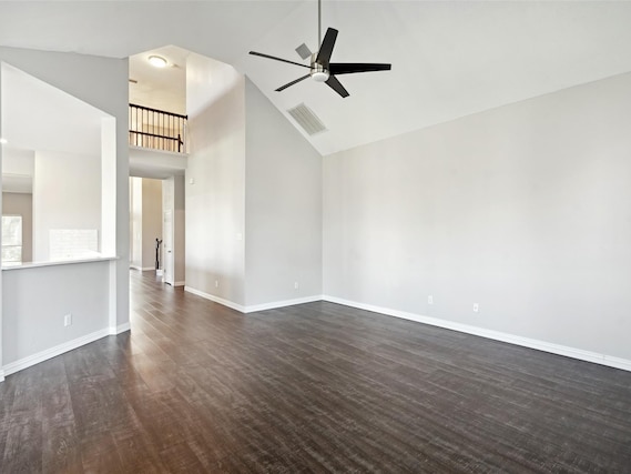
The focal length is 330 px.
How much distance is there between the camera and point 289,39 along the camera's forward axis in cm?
464

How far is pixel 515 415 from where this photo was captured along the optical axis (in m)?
2.43

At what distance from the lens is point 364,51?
426 centimetres

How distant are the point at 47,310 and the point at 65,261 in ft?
1.80

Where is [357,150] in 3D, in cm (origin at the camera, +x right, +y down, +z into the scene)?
(79, -159, 604)

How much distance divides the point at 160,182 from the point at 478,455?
12.5 meters

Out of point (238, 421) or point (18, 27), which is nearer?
point (238, 421)

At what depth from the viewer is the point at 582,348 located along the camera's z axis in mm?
3473

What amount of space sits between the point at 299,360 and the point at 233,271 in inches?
112

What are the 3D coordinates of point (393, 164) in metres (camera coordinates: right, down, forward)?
(1.30, -1.20, 5.44)

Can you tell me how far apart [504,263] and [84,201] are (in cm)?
721

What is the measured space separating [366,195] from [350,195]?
1.26 feet

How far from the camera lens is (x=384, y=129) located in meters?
5.36

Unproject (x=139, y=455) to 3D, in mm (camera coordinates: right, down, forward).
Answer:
(-1071, 1334, 2067)

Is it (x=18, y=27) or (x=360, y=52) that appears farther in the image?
(x=360, y=52)

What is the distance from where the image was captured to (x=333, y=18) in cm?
409

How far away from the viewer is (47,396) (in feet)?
9.35

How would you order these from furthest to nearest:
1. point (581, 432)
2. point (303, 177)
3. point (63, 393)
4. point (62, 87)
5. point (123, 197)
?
point (303, 177), point (123, 197), point (62, 87), point (63, 393), point (581, 432)

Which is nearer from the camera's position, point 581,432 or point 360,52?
point 581,432

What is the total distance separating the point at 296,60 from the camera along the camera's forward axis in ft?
16.2

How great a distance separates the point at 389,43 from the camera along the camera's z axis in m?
4.00

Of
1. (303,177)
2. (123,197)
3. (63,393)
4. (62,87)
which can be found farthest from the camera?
(303,177)

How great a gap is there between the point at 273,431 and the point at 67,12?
12.7ft
